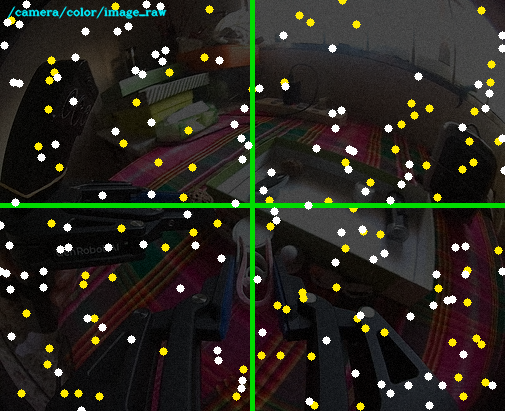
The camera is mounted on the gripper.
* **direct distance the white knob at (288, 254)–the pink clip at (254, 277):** 4cm
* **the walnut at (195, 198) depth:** 15cm
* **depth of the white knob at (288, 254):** 14cm
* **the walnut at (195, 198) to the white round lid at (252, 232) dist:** 5cm
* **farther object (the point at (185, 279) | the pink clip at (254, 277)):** the point at (185, 279)
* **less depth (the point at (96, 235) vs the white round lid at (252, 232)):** the point at (96, 235)
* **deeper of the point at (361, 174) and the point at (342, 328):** the point at (361, 174)
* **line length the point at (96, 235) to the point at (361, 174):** 28cm
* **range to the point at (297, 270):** 15cm
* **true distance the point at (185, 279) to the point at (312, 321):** 13cm
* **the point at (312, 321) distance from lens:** 7cm
